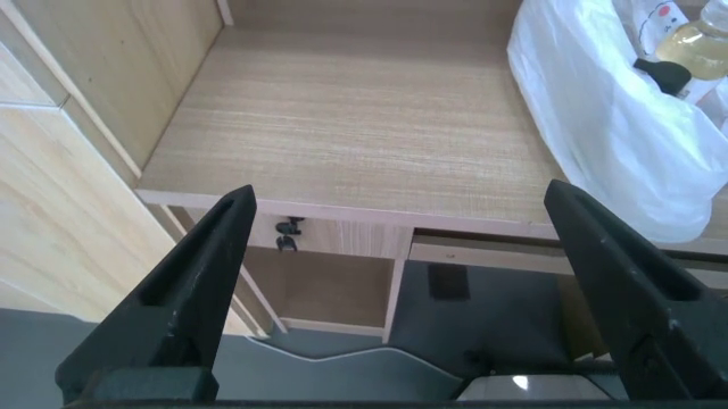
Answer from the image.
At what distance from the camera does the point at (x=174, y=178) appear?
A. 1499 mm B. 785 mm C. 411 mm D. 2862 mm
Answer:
C
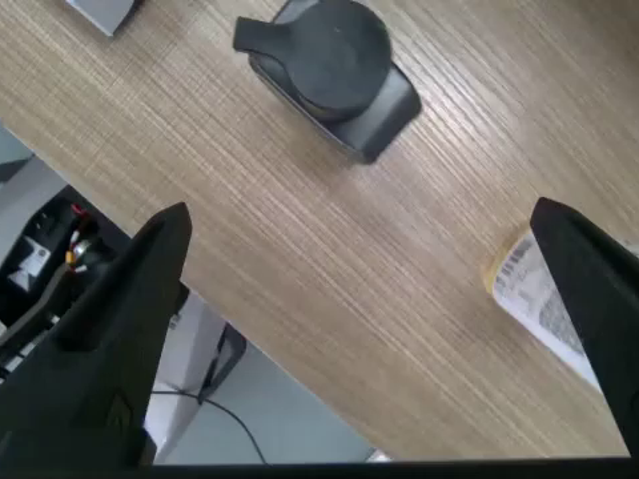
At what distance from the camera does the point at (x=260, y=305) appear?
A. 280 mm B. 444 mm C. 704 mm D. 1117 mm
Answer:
A
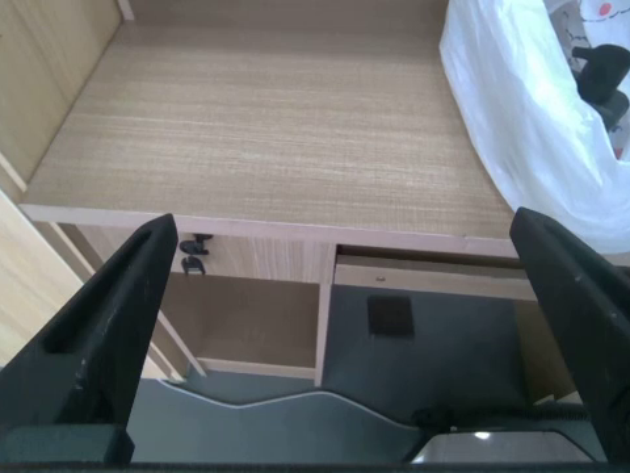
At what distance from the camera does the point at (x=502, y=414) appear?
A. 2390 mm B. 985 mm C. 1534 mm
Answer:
B
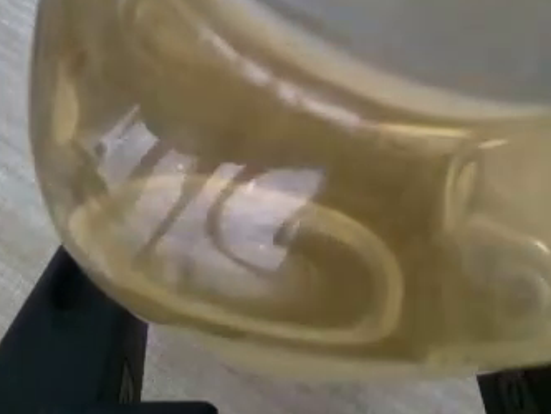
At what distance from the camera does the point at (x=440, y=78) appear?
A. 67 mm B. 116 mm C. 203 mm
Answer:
C
